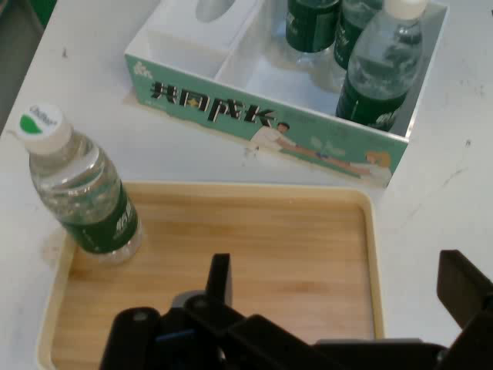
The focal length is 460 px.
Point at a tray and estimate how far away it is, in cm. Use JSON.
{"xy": [300, 242], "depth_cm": 46.5}
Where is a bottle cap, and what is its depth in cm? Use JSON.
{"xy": [43, 130], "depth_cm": 30.0}
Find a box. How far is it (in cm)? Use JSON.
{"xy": [208, 63], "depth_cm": 50.9}
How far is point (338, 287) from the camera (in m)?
0.441
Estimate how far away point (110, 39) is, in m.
0.617
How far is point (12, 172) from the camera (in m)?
0.519
